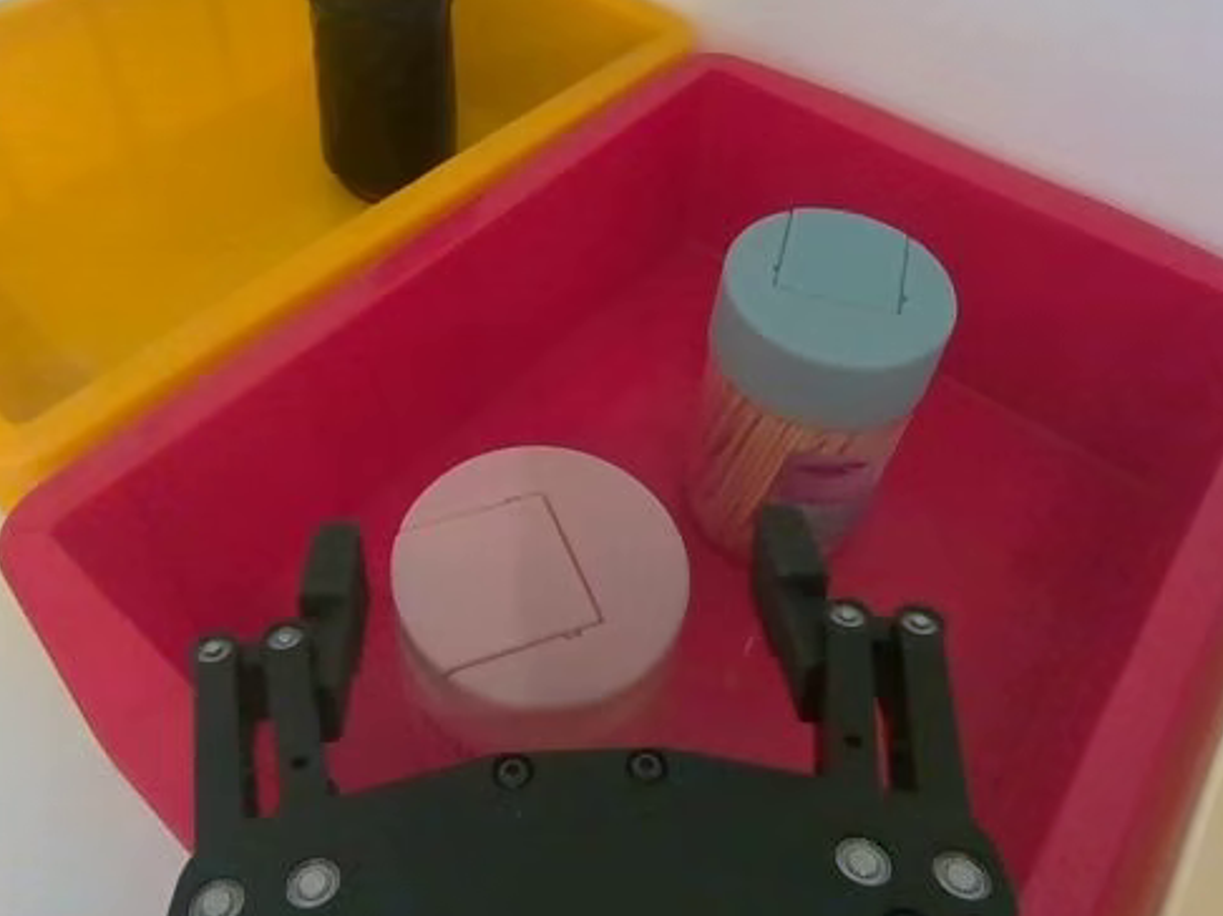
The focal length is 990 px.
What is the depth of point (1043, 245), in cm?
25.1
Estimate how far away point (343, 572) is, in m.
0.159
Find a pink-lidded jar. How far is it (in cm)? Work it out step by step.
Location: (539, 575)
Edges: (397, 604), (686, 590)
Span in the image = sqrt((686 - 397)^2 + (604 - 590)^2) = 289 px
Actual span ≈ 4.6 cm
Depth = focal length * actual span / span in the image = 990 * 4.6 / 289 = 15.8 cm
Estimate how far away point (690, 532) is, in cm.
25.7
